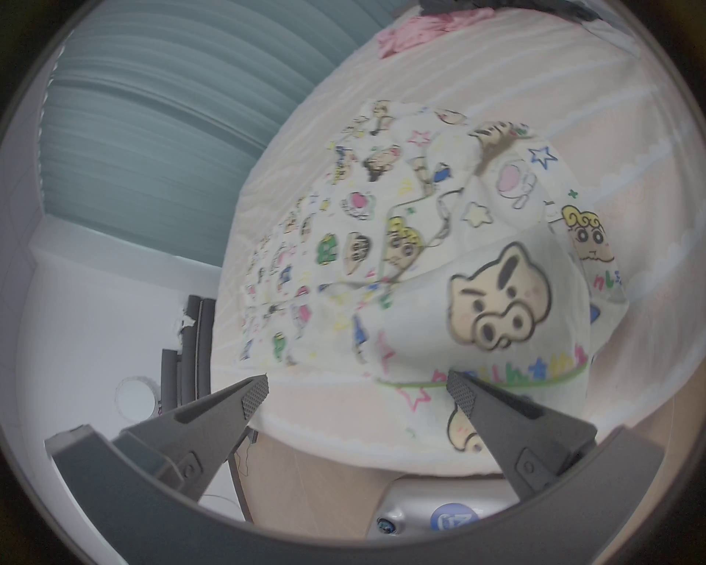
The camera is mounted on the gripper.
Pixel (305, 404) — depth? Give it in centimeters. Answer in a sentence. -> The distance between the lens and pixel (305, 404) is 22.6cm.
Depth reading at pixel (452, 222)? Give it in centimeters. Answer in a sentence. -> Looking through the camera, pixel (452, 222) is about 13.9cm away.
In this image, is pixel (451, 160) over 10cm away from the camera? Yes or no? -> Yes
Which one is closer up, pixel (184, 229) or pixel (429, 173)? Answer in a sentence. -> Depth-wise, of pixel (184, 229) and pixel (429, 173), the nearer is pixel (429, 173).
